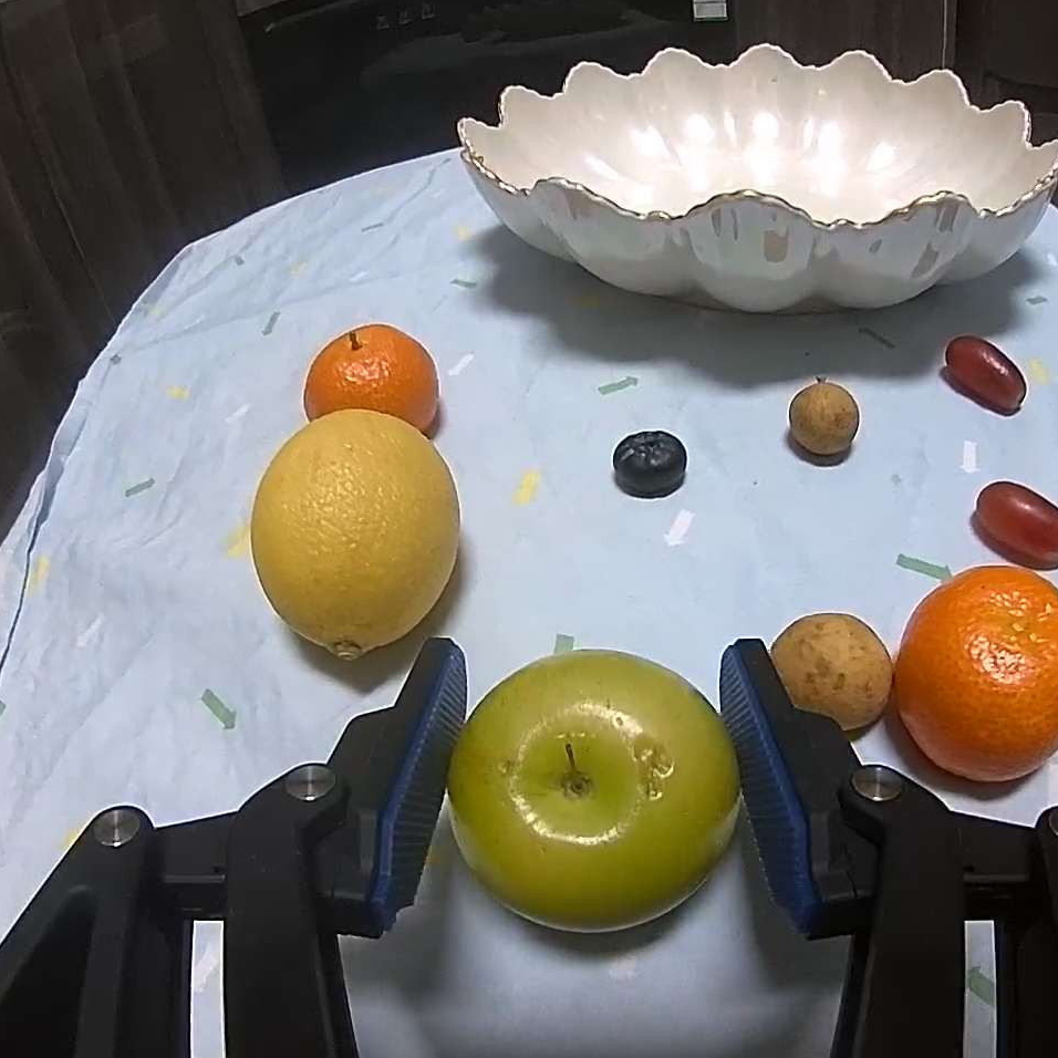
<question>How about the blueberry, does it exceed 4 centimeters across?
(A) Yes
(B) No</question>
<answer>B</answer>
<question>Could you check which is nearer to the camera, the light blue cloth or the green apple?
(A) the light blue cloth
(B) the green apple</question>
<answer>B</answer>
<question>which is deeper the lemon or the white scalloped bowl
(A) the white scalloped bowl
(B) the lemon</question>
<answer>A</answer>
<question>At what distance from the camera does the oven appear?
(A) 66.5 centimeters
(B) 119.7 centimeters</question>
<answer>A</answer>
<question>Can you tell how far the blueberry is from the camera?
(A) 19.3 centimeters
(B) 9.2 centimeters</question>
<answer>A</answer>
